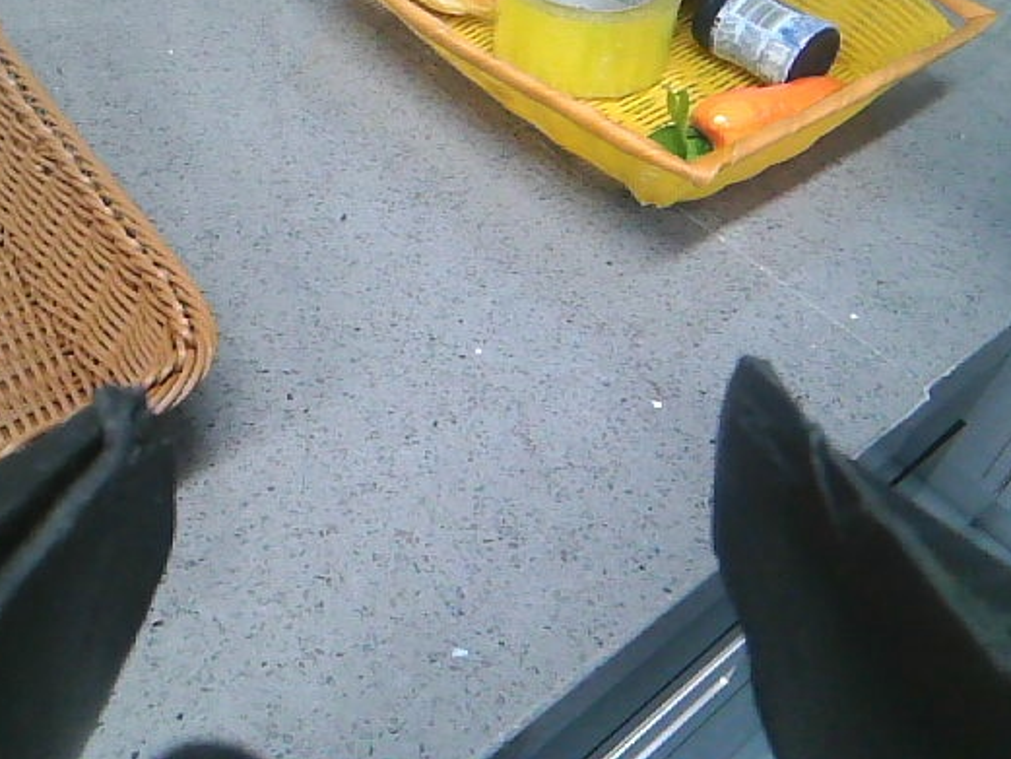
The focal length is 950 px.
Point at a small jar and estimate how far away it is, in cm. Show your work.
Pixel: (753, 32)
Edges: (703, 2), (829, 68)
Size in pixels = sqrt((829 - 703)**2 + (68 - 2)**2) = 142 px
Real size ~ 8.5 cm
Depth = focal length * real size / size in pixels = 950 * 8.5 / 142 = 56.9 cm
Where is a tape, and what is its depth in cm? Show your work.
Pixel: (587, 32)
Edges: (499, 4), (667, 40)
Size in pixels = sqrt((667 - 499)**2 + (40 - 4)**2) = 172 px
Real size ~ 10.1 cm
Depth = focal length * real size / size in pixels = 950 * 10.1 / 172 = 55.8 cm
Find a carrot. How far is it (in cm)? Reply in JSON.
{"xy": [728, 115], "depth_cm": 49.5}
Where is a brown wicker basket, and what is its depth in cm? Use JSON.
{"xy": [12, 286], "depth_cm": 41.2}
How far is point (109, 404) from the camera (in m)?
0.10
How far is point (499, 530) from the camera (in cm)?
35.7
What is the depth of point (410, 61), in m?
0.60
